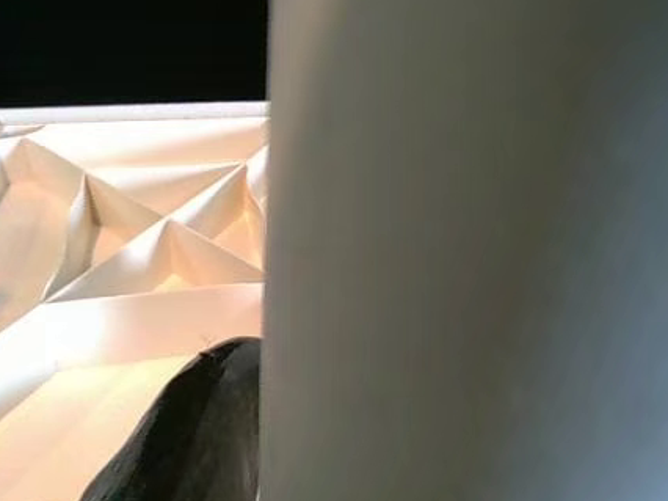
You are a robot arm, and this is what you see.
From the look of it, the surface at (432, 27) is 0.049 m from the camera.
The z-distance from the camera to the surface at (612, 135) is 0.045 m.
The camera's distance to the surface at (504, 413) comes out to 0.053 m.
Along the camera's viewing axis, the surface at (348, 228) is 0.057 m out.
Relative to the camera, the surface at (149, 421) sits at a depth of 0.069 m.
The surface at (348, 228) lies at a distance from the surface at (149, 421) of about 0.032 m.
